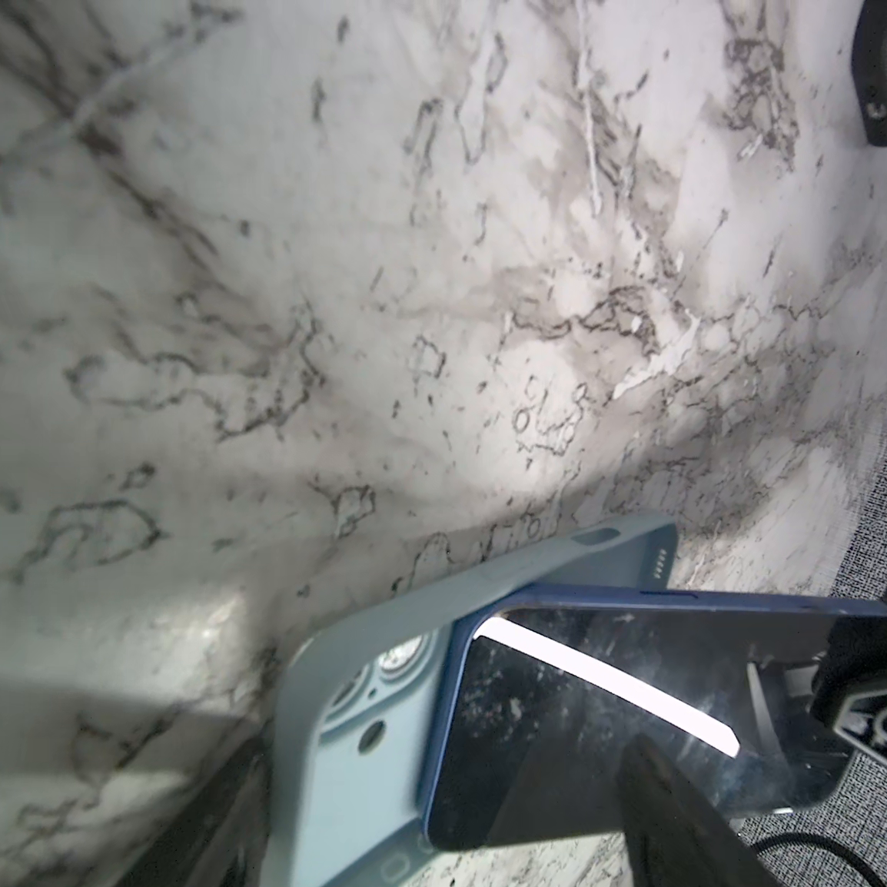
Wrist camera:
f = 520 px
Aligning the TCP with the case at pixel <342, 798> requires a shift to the left.
